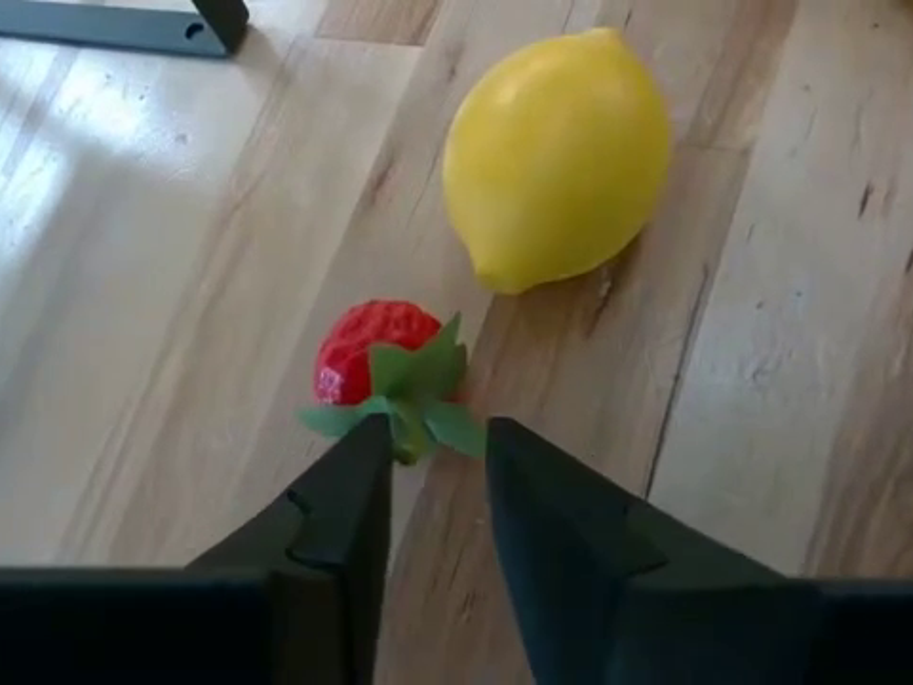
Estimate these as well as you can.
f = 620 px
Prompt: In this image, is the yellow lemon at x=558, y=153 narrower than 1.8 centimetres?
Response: no

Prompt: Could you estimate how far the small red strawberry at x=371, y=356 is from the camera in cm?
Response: ~11.0 centimetres

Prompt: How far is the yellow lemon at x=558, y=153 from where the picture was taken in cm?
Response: ~11.4 centimetres

